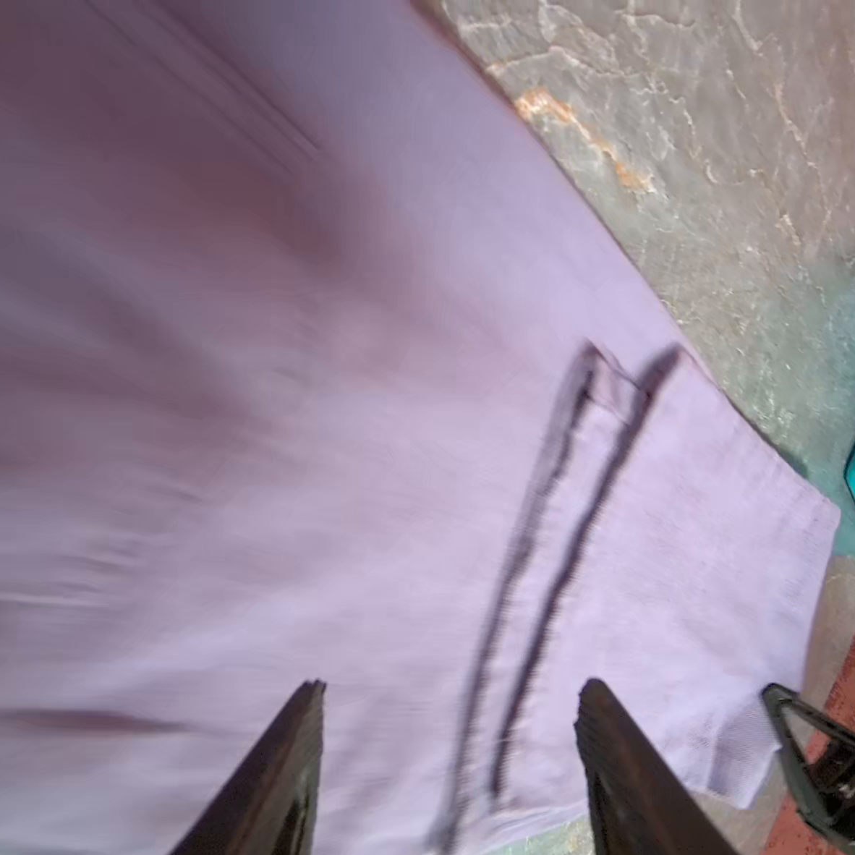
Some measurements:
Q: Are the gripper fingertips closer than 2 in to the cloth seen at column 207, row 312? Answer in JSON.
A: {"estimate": false}
